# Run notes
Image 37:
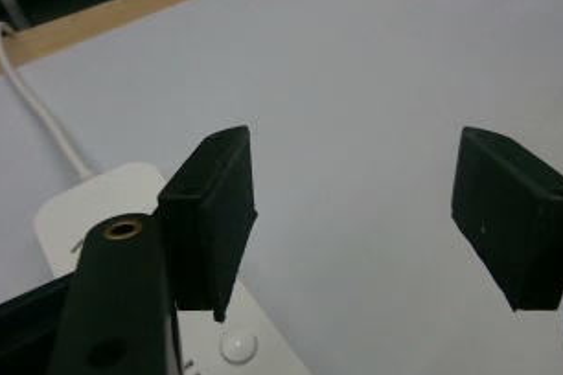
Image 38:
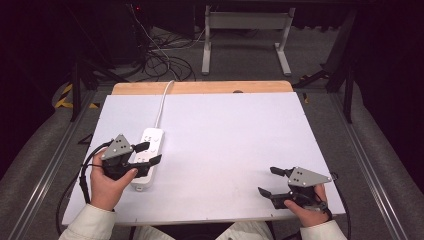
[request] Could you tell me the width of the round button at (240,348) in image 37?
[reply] roughly 15 mm
